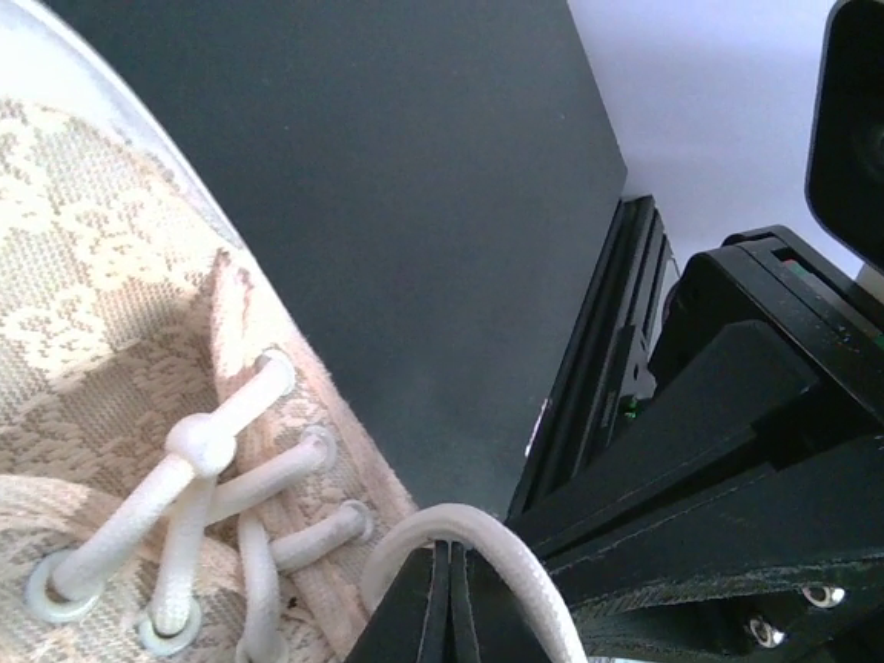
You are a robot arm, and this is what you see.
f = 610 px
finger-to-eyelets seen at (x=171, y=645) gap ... 4.1 centimeters.
